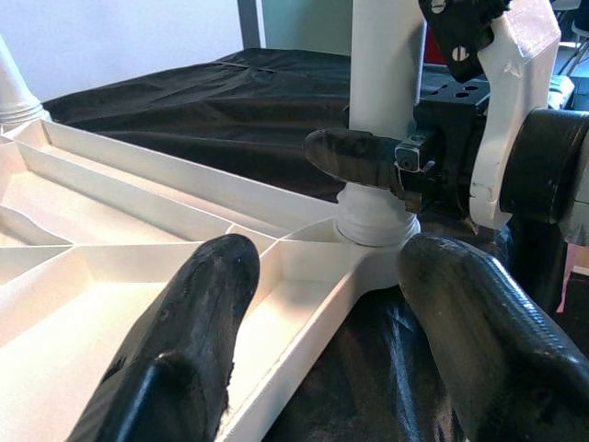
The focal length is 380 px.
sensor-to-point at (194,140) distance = 38.4 centimeters
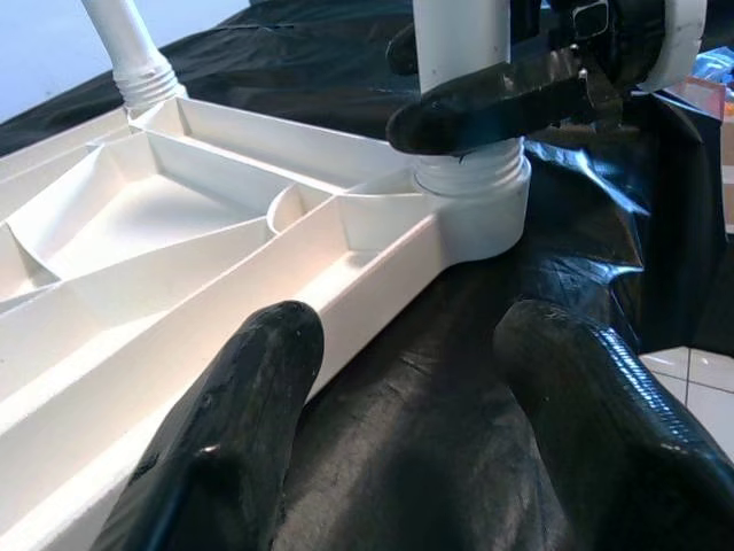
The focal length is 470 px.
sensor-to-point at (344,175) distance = 23.9 centimeters
